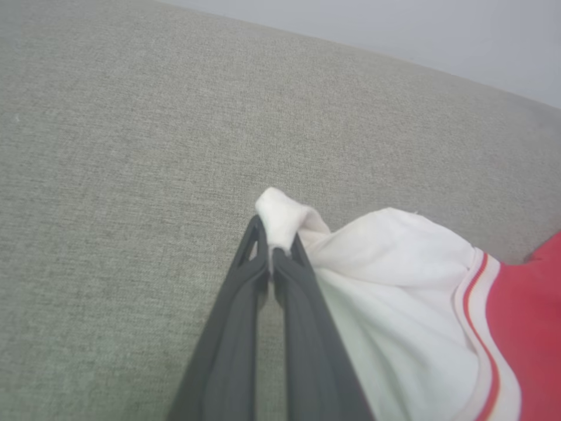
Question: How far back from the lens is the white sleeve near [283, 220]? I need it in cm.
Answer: 9.0 cm

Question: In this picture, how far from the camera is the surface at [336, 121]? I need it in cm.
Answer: 23.5 cm

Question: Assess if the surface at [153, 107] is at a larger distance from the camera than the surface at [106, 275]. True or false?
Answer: true

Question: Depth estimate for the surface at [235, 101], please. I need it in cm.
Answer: 22.3 cm

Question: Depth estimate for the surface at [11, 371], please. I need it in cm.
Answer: 11.2 cm

